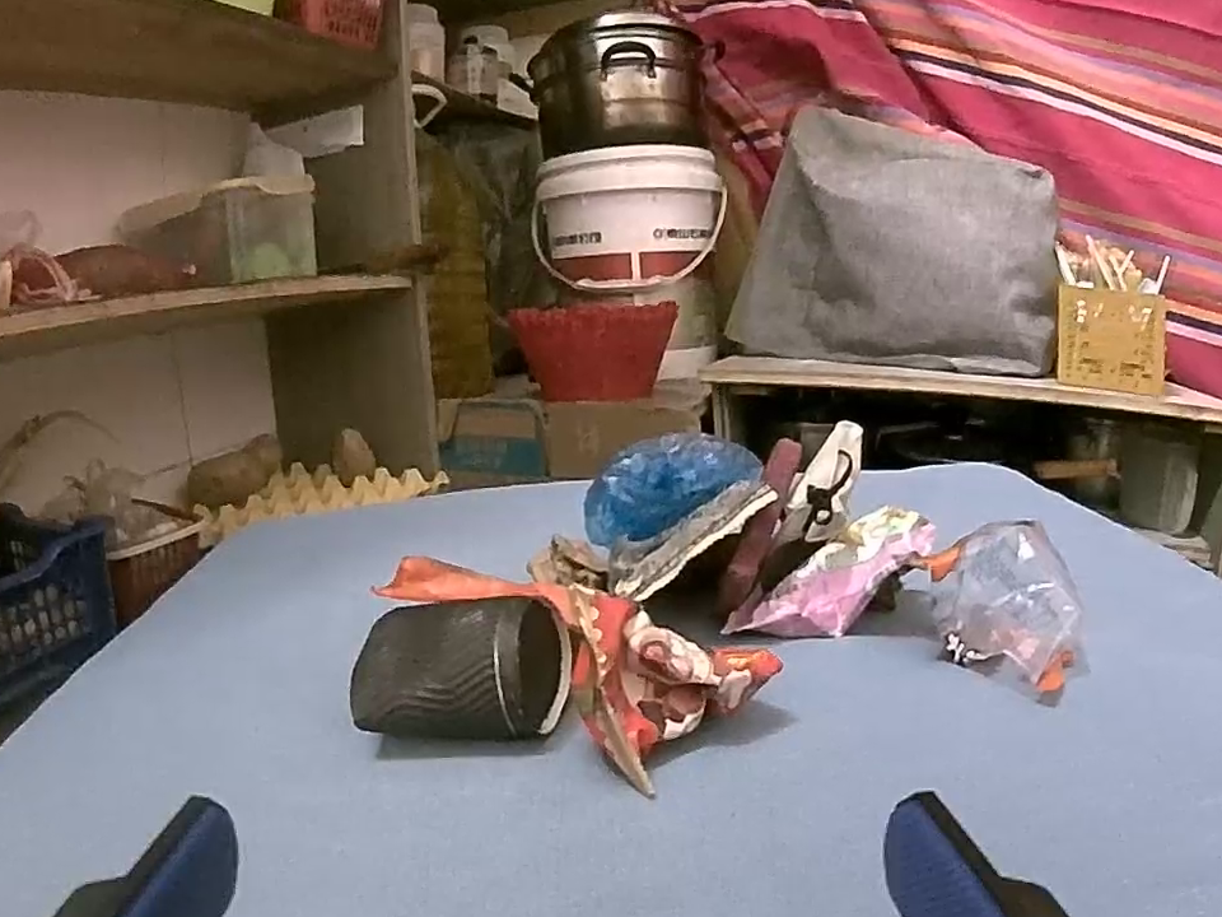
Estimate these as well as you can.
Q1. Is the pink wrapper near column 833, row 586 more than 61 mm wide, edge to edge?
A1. no

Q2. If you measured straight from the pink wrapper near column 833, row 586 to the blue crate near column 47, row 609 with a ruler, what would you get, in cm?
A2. My estimate is 55 cm.

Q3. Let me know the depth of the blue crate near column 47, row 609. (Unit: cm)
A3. Somewhere near 52 cm.

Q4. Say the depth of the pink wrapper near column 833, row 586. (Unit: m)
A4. Close to 0.38 m.

